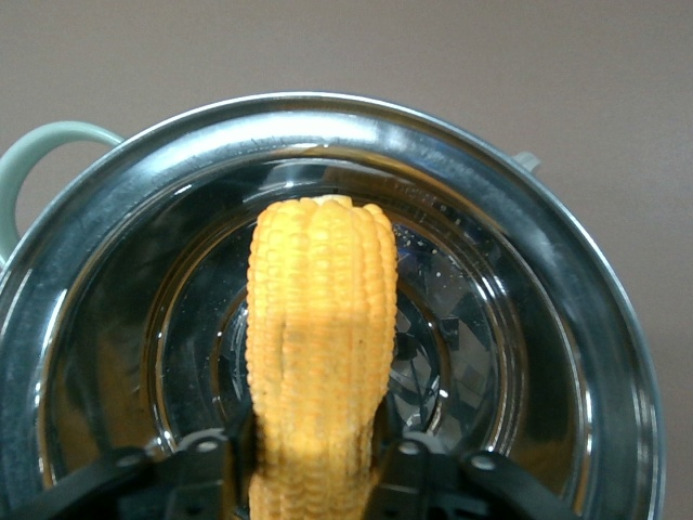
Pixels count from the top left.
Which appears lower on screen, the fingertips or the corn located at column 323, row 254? The fingertips.
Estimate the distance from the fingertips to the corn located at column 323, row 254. 74mm.
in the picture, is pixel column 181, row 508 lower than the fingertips Yes.
